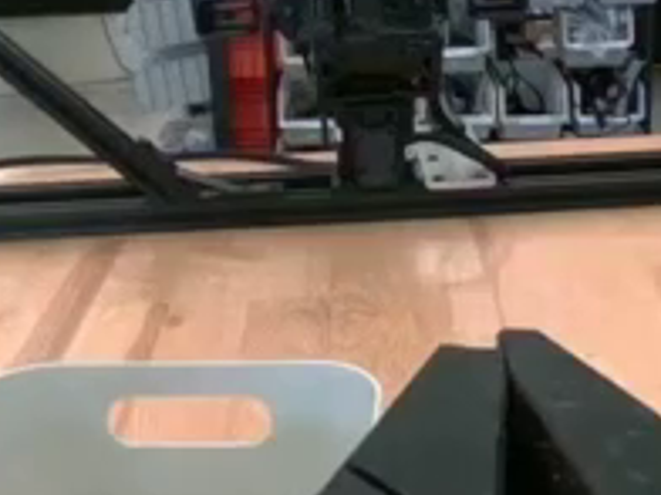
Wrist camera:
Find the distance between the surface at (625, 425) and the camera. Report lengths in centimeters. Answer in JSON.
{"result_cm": 8.2}

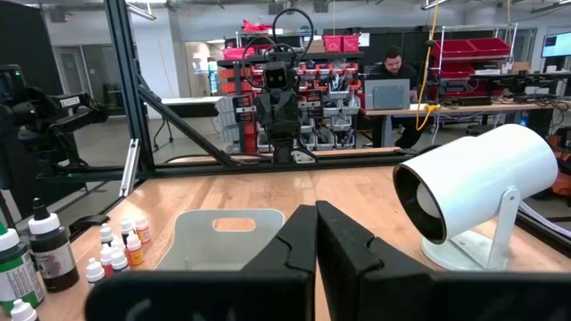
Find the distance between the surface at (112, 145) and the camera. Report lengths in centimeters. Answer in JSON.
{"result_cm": 366.9}

